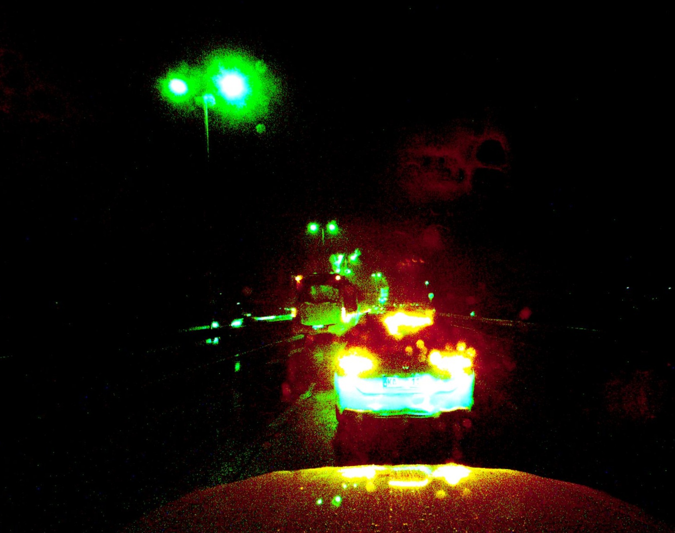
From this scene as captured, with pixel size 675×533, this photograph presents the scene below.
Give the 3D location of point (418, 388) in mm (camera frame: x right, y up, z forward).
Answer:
(902, -1347, 4564)

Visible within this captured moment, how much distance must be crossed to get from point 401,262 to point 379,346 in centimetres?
98

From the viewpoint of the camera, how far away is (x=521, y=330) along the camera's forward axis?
64.2 ft

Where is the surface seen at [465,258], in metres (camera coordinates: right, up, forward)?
(14.77, 1.00, 48.13)

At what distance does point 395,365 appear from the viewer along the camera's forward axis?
4645 mm

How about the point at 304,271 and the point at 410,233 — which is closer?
the point at 410,233

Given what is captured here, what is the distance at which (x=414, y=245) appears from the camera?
4905 mm

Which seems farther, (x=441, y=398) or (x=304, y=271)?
(x=304, y=271)

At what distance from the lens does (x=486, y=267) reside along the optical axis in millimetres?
36813

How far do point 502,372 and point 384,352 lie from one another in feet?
18.4

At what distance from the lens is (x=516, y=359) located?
11.2 meters

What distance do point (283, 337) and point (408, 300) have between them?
711 inches

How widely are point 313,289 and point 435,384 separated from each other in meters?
14.6

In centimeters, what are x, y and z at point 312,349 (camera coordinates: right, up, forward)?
(-112, -365, 1885)

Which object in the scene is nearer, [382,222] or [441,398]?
[441,398]

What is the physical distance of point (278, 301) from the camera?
70.3 metres

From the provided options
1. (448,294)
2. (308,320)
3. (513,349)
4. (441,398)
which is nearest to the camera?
(441,398)

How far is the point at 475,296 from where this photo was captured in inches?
1826

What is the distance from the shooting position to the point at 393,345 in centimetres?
477

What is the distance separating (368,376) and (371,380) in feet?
0.20

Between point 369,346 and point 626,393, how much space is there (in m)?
4.93

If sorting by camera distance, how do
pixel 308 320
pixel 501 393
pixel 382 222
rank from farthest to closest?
1. pixel 308 320
2. pixel 501 393
3. pixel 382 222

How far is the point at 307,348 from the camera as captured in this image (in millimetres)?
18904
